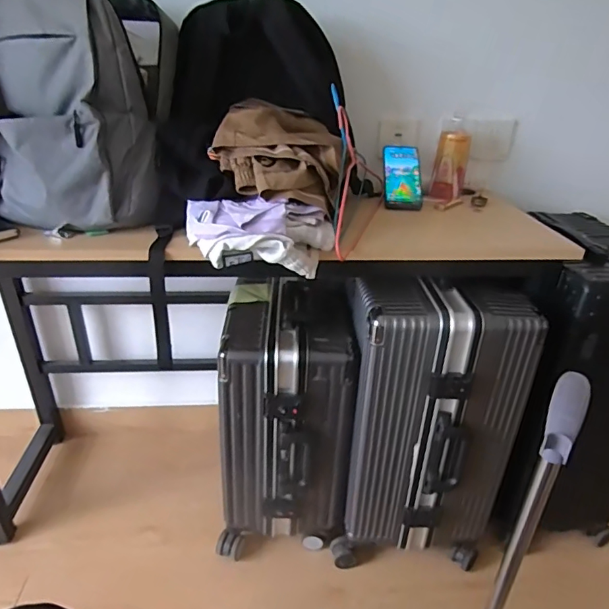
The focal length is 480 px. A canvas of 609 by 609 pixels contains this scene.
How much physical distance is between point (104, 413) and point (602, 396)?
3.995ft

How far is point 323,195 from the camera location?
2.580 ft

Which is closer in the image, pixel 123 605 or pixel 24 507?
pixel 123 605

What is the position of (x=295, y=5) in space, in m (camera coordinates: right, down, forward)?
(-0.015, -0.518, 0.831)

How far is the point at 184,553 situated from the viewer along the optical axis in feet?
3.433

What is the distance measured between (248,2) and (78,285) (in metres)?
0.732

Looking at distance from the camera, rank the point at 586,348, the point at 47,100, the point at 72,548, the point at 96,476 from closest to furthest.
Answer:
the point at 47,100 → the point at 586,348 → the point at 72,548 → the point at 96,476

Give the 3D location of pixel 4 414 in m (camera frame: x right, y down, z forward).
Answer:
(-0.764, 0.280, 1.223)

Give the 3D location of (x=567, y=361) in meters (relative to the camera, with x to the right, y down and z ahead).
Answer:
(0.463, 0.100, 0.843)

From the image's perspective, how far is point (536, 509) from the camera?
48.4 centimetres

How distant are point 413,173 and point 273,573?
35.59 inches

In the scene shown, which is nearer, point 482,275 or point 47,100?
point 47,100

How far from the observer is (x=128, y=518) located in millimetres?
1136

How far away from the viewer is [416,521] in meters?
0.988

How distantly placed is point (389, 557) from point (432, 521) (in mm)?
148

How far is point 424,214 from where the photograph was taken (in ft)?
3.177

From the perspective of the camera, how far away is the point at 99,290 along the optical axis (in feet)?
3.834

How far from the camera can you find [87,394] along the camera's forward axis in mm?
1333

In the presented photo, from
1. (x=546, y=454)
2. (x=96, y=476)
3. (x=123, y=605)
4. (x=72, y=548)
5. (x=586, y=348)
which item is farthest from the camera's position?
(x=96, y=476)

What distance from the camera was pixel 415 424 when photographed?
87.3cm

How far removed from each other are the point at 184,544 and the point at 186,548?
0.014 metres

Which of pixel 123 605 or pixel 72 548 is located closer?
pixel 123 605

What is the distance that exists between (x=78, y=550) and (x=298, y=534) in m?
0.487
